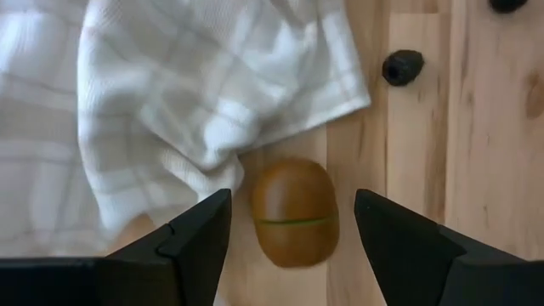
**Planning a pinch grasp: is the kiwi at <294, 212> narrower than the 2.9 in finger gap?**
yep

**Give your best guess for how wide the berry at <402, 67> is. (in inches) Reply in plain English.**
I'd say 1.0 in.

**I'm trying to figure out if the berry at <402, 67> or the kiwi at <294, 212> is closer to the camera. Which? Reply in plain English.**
The kiwi is closer.

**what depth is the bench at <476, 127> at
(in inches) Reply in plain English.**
The camera is 7.8 in from the bench at <476, 127>.

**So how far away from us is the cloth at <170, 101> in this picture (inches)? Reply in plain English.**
Close to 5.9 in.

